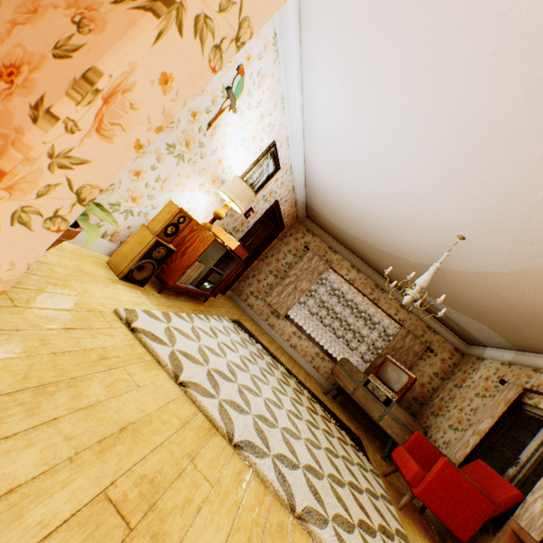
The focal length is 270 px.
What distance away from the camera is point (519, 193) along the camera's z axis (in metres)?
2.55

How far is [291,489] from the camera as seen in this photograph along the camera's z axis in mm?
1889

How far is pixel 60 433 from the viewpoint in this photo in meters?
1.07

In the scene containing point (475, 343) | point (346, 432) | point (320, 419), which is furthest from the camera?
point (475, 343)

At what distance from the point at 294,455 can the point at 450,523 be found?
249 centimetres

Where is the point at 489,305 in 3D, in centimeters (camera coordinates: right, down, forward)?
(364, 57, 452)

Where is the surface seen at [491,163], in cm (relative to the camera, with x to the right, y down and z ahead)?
(204, -100, 252)

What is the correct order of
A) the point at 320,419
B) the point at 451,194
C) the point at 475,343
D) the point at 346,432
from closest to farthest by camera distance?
the point at 451,194 < the point at 320,419 < the point at 346,432 < the point at 475,343

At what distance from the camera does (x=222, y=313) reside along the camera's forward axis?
17.0 feet

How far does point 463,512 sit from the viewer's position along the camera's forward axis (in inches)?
126

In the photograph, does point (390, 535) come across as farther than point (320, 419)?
No

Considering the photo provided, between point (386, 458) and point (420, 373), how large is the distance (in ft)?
7.54

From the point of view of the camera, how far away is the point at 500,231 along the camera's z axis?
3.09 m

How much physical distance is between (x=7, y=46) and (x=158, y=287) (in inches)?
116

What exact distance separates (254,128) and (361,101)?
1.34 meters

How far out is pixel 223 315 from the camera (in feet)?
16.8

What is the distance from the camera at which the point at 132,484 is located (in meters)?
1.11

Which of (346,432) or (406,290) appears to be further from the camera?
(346,432)

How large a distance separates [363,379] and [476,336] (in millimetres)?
2638

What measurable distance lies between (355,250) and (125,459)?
22.1ft

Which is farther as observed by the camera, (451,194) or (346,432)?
(346,432)

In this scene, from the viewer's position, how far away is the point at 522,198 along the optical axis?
2580 millimetres

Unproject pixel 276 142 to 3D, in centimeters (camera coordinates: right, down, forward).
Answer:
(7, -200, 422)
